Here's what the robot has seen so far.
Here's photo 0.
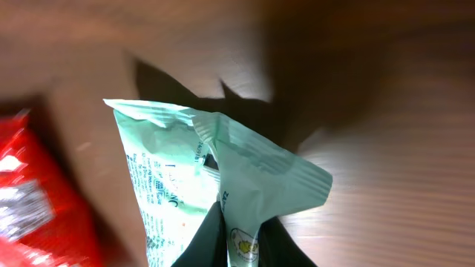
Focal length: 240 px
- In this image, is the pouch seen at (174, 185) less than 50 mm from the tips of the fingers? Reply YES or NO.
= YES
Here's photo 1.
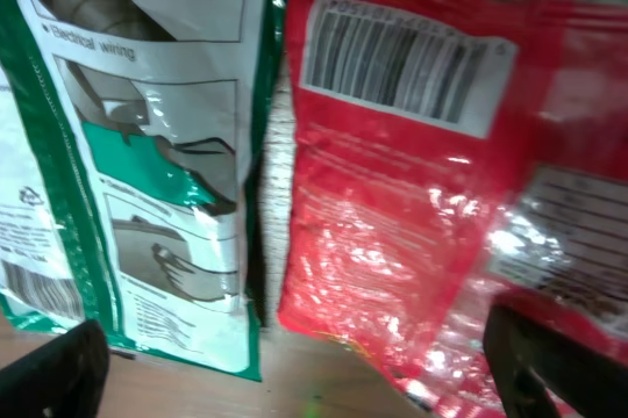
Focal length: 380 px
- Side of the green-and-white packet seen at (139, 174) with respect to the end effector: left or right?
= left
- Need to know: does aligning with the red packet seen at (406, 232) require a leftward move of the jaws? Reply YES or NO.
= NO
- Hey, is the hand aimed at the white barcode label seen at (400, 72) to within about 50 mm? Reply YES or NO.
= NO
